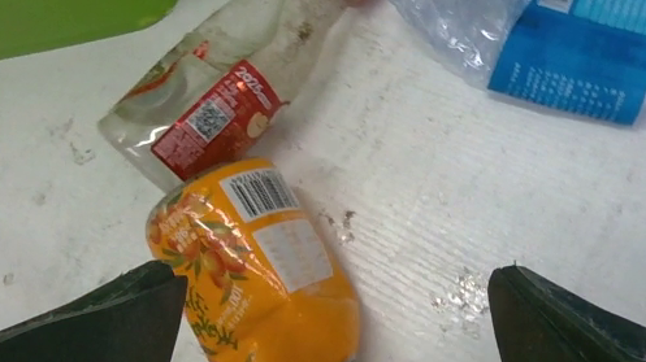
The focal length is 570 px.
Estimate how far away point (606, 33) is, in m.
0.232
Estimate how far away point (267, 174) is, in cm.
22.3
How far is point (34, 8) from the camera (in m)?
0.293
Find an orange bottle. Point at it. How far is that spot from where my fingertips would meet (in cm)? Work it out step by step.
Where the fingertips would meet: pixel (334, 276), depth ≈ 14.9 cm
Orange bottle: pixel (271, 301), depth ≈ 20.4 cm
Ahead = object depth − fingertip depth = 20.4 − 14.9 = 5.5 cm
Right of the fingertips ≈ -2.4 cm
Down from the fingertips ≈ 1.6 cm
Total distance = √(ahead² + right² + down²) = √(5.5² + (-2.4)² + 1.6²) = 6.2 cm
